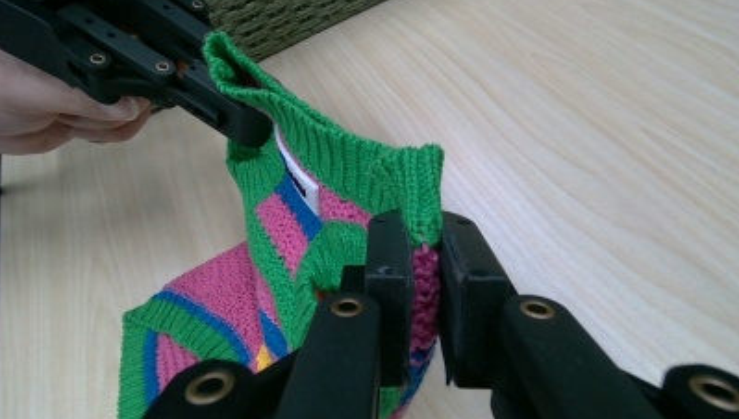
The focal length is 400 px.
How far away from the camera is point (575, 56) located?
0.962 ft

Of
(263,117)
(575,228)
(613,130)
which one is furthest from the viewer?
(613,130)

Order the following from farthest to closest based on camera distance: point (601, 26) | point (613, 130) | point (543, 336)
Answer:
point (601, 26) → point (613, 130) → point (543, 336)

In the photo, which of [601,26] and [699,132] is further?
[601,26]

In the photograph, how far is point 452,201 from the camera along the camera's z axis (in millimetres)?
251

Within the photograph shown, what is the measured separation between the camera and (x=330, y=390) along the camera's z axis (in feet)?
0.168

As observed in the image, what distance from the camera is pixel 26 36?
0.542ft

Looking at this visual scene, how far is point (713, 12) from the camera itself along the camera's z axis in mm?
288

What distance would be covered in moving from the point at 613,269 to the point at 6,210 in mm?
439

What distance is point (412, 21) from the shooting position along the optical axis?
354 millimetres

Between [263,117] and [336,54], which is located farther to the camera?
[336,54]

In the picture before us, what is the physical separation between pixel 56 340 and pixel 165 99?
185 mm

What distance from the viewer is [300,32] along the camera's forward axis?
36.4 centimetres

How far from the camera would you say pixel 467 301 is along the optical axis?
0.073 m

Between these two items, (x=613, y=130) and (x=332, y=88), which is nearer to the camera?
(x=613, y=130)

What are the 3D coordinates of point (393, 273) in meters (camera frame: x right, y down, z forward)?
(0.004, 0.012, 0.074)

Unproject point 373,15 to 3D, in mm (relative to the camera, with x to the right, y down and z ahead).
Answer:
(4, -178, 370)

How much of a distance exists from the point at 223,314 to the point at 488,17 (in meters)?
0.306

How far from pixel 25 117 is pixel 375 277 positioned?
23.1 cm

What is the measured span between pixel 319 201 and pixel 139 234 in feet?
0.609

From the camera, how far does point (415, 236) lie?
0.095m

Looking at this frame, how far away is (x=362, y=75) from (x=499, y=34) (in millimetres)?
115

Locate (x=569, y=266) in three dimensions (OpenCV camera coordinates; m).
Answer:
(0.108, 0.031, 0.215)
